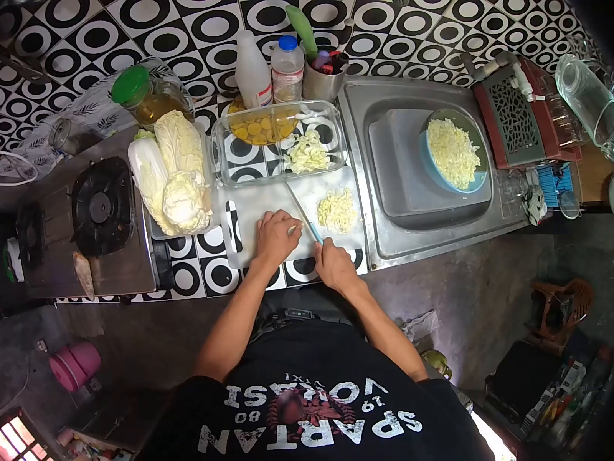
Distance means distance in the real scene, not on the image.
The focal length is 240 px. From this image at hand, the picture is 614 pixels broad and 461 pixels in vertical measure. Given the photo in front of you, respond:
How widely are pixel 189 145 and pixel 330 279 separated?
0.373m

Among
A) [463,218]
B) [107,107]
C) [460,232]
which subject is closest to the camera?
[107,107]

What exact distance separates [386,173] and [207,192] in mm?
452

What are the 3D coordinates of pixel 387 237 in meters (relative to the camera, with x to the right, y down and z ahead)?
(0.197, 0.016, 0.560)

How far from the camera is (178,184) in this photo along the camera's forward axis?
0.360 metres

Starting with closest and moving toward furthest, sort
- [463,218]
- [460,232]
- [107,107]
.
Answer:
[107,107], [460,232], [463,218]

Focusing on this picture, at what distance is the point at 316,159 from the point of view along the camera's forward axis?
50.2 cm

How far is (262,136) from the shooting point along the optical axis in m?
0.521

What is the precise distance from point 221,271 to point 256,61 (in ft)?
1.518

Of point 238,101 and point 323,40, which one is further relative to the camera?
point 238,101

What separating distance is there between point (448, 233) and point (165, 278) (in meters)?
0.751

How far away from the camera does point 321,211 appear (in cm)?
53.4

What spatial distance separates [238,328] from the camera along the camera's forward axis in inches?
14.07

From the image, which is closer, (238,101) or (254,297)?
(254,297)

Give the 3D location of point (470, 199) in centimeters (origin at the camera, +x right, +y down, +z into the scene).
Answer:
(47.0, -8.8, 55.7)

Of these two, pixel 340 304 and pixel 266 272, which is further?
pixel 340 304

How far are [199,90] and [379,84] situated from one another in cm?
48.3

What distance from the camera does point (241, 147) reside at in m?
0.523

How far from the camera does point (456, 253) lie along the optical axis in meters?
1.446

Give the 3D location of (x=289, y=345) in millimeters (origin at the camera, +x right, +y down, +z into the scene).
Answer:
(-29, 205, 388)

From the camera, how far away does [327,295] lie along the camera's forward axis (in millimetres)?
552

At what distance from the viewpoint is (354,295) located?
411mm

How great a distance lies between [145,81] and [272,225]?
1.245ft
